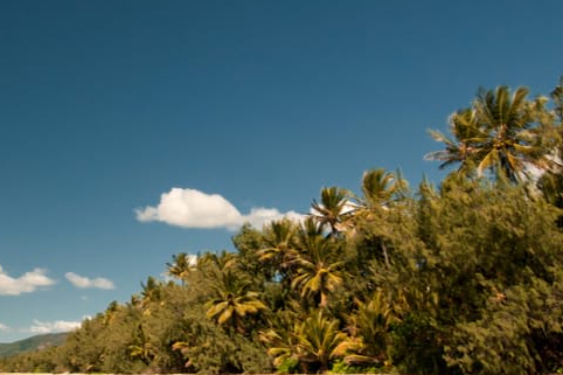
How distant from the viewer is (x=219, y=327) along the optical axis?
153 ft

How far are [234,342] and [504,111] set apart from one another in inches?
894

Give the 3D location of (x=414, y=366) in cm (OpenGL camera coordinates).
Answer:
(519, -741, -2927)

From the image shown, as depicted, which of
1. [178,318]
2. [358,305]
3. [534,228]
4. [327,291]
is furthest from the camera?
[178,318]

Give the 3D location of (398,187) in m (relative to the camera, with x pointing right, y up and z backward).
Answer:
(6.85, 0.08, -42.54)

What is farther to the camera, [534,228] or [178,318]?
[178,318]

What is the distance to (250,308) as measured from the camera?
154ft

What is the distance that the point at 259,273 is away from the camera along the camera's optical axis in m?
49.8

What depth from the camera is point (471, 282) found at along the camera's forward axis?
83.1ft

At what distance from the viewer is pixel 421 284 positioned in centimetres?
2696

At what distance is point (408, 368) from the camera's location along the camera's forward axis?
2958 centimetres

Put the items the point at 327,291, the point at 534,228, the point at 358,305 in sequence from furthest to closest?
the point at 327,291 → the point at 358,305 → the point at 534,228

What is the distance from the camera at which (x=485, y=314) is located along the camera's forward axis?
2405 cm

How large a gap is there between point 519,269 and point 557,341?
2.88 meters

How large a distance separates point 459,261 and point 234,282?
1034 inches

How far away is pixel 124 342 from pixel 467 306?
165ft

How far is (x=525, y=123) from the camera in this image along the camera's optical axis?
40.9m

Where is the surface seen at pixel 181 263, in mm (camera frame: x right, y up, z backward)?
(-12567, -9245, -78604)

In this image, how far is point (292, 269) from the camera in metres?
48.0

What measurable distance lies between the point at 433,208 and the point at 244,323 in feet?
80.3

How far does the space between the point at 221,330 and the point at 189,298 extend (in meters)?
6.69

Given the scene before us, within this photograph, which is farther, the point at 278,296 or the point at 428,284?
the point at 278,296

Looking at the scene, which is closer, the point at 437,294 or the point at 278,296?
the point at 437,294
